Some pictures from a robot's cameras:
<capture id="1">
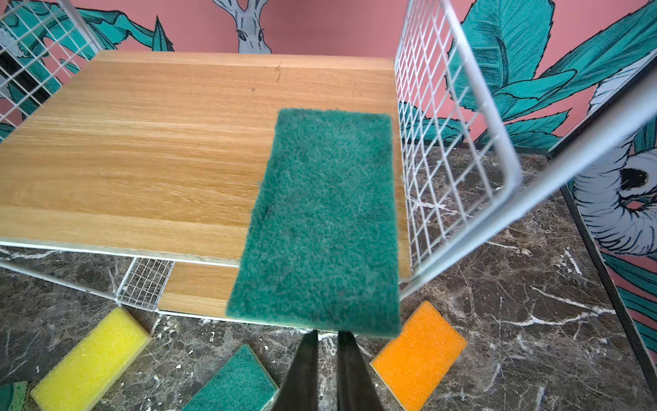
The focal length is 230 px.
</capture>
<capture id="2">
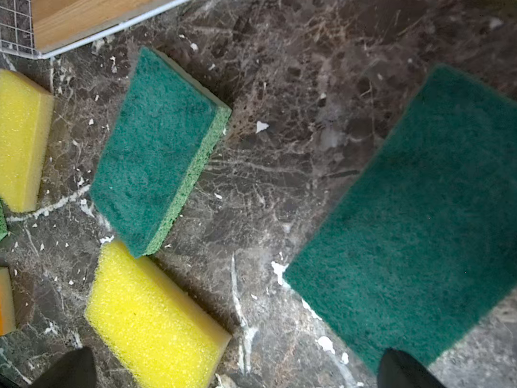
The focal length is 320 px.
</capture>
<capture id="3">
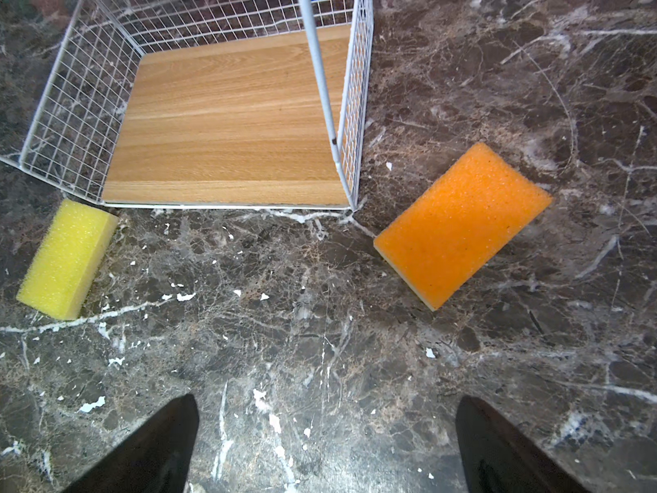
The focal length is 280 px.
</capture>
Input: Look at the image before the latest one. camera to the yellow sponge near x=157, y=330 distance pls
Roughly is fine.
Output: 22cm
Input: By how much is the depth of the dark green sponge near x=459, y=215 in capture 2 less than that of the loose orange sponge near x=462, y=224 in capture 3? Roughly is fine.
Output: 9cm
